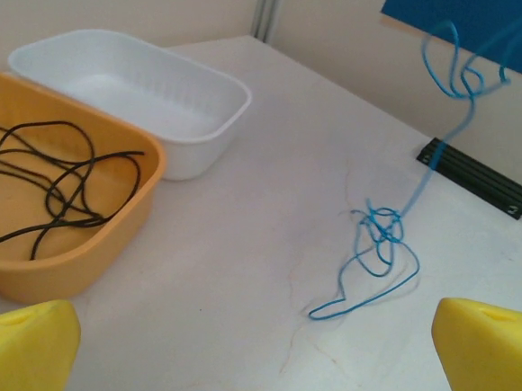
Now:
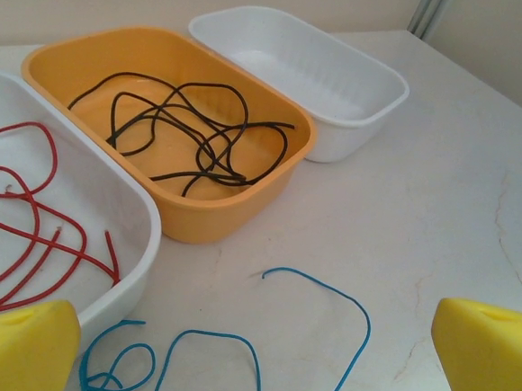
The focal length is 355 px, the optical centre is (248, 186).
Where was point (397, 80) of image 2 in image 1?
[240, 88]
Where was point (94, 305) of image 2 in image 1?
out of view
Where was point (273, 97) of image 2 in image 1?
[116, 126]
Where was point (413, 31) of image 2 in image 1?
[256, 35]
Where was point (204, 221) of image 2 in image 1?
[56, 278]
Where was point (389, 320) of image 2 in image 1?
[268, 318]
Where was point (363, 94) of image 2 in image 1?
[213, 105]
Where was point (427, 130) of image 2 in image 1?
[278, 128]
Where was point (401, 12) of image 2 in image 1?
[241, 19]
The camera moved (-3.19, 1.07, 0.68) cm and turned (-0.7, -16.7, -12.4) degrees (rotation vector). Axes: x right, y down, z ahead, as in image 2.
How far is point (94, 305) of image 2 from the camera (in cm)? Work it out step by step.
Same point in image 1: out of view, so can't triangulate
Estimated depth ~ 16.9 cm
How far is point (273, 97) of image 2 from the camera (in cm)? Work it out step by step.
Same point in image 1: (116, 126)
Lens distortion: small
Corrected for the turn = (116, 126) rotated by (0.7, 16.7, 12.4) degrees = (239, 110)
Disparity in x = 239 - 273 = -34 px
Pixels from centre = 239 - 248 = -9 px
Depth = (focal length * move right - pixels from centre * move ahead) / disparity = (355 * (-3.19) - (-9) * 0.68) / (-34) = (-1132.45 - (-6.12)) / (-34) = -1126.33 / (-34) = 33.1 cm
